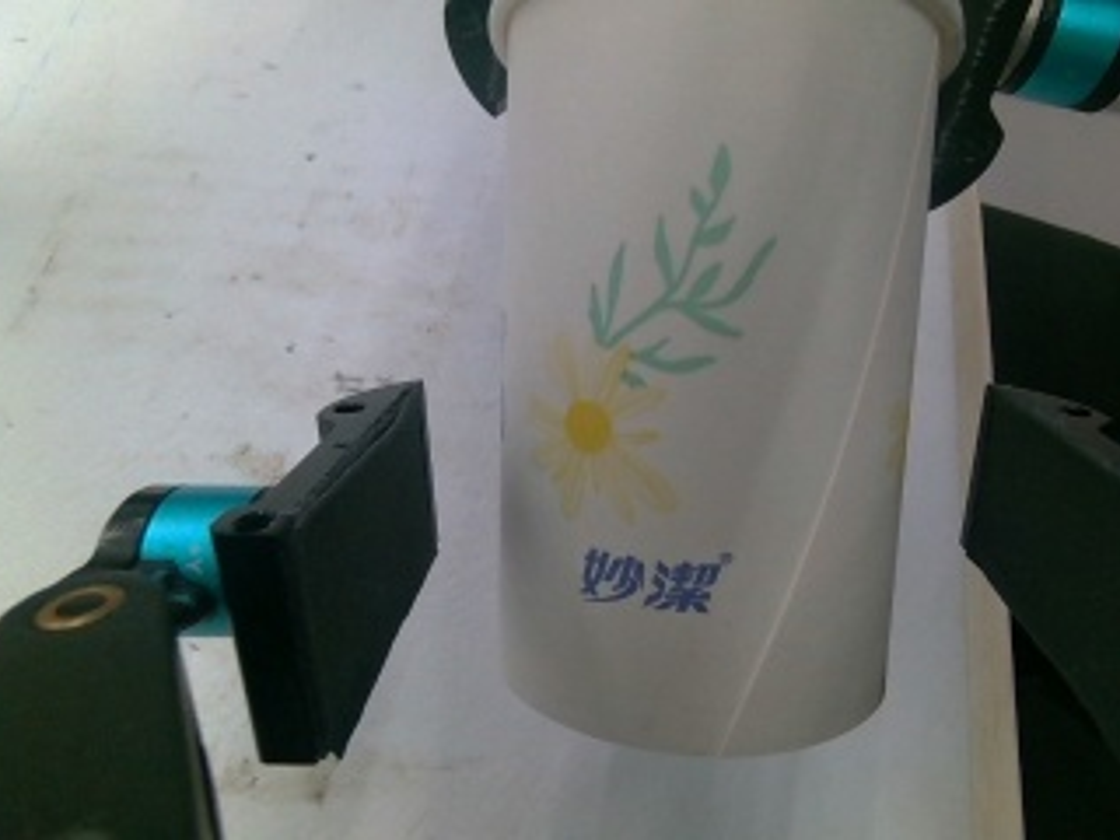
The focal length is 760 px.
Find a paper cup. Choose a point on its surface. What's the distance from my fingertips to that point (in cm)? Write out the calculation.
Where the fingertips would meet: at (698, 469), depth ≈ 11.4 cm
Paper cup: at (722, 120), depth ≈ 7.4 cm
Forward = object depth - fingertip depth = 7.4 - 11.4 = -4.0 cm
Right of the fingertips ≈ -0.1 cm
Down from the fingertips ≈ -3.7 cm
Distance = √(forward² + right² + down²) = √((-4.0)² + (-0.1)² + (-3.7)²) = 5.4 cm
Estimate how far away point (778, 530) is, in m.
0.079
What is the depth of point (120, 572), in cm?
6.9
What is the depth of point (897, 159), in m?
0.095
